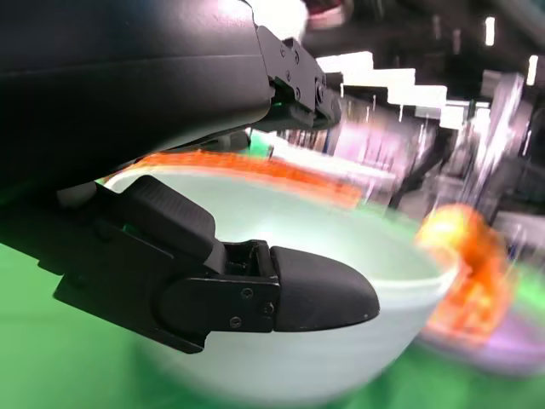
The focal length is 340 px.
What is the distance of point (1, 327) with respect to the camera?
187 mm

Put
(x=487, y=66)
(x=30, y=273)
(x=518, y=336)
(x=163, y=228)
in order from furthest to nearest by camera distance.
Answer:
(x=487, y=66), (x=518, y=336), (x=30, y=273), (x=163, y=228)

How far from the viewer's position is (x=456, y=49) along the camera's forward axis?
502.8cm

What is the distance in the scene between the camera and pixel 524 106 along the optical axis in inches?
184.83

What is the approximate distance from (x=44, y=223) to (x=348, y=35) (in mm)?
6182

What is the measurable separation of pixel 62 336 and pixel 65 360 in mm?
21

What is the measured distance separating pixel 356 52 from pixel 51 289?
20.342 ft

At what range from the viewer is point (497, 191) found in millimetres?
2681

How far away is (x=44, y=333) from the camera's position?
190 millimetres

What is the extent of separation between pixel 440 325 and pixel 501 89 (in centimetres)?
266.3

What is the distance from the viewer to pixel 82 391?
161 mm

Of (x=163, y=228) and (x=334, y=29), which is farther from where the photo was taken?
(x=334, y=29)

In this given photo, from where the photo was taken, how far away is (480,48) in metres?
4.871

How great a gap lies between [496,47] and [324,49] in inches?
102.83

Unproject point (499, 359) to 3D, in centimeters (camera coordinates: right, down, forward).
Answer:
(16.6, 11.5, 24.7)

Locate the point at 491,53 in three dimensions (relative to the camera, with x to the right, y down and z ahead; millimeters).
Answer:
(3265, -2327, 5020)

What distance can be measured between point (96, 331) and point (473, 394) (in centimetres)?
25.4

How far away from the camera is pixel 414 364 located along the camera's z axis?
241 mm

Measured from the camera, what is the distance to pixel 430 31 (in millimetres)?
4921

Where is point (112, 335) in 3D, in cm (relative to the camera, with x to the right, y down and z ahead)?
(-10.1, 7.9, 20.1)

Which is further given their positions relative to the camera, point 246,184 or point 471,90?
point 471,90

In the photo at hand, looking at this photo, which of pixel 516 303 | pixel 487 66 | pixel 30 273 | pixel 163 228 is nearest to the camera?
pixel 163 228

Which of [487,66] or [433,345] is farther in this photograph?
[487,66]
